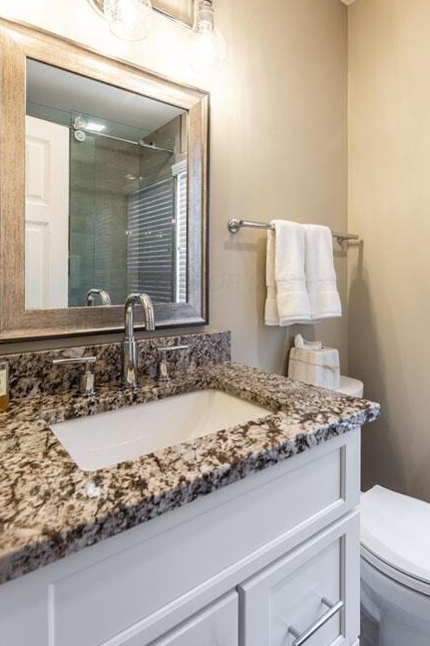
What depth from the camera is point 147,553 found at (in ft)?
1.91

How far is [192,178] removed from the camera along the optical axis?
3.98 feet

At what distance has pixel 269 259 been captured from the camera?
1.39 m

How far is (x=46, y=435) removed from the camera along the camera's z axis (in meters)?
0.74

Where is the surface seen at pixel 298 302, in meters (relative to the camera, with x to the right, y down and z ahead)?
(0.29, -0.08, 1.35)

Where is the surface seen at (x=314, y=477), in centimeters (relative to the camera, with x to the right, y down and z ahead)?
(19, 29, 80)

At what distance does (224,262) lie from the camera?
1.35 metres

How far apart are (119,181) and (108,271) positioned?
250 mm

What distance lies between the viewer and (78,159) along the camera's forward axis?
3.33 feet

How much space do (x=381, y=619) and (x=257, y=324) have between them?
0.96 metres

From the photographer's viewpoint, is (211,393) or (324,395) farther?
(211,393)

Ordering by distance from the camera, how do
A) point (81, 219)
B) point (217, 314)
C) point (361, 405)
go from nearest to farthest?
point (361, 405) < point (81, 219) < point (217, 314)

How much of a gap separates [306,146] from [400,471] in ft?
4.54

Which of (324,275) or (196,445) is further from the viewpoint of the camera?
(324,275)

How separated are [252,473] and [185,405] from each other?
0.44 metres

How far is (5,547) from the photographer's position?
0.46 meters

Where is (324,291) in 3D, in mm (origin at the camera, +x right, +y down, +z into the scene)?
(405, -122, 1457)

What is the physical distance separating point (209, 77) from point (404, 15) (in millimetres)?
920

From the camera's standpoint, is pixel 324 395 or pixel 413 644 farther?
pixel 413 644

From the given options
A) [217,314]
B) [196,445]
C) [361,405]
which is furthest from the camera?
[217,314]

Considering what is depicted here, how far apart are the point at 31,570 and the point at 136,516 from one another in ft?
0.40

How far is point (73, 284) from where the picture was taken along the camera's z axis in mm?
1036

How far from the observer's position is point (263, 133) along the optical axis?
4.59ft
